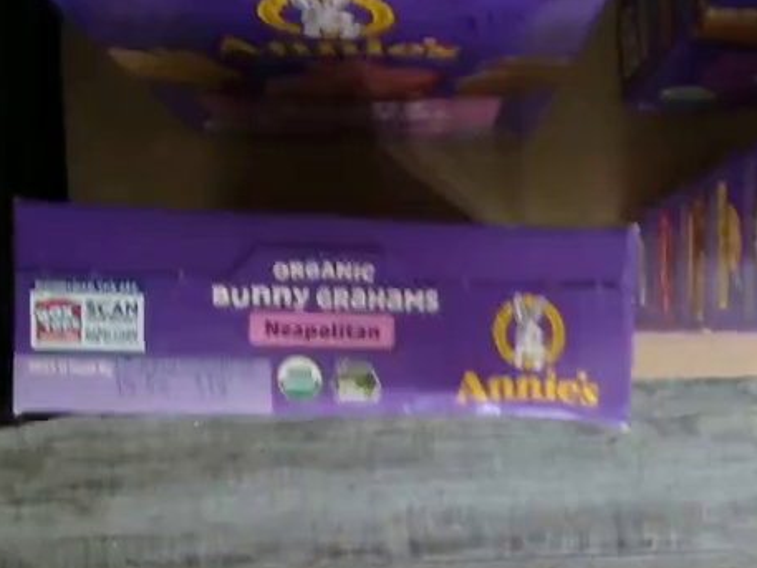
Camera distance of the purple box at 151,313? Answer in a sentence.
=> The purple box at 151,313 is at a depth of 21.8 centimeters.
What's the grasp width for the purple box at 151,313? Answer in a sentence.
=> The purple box at 151,313 has a width of 4.3 centimeters.
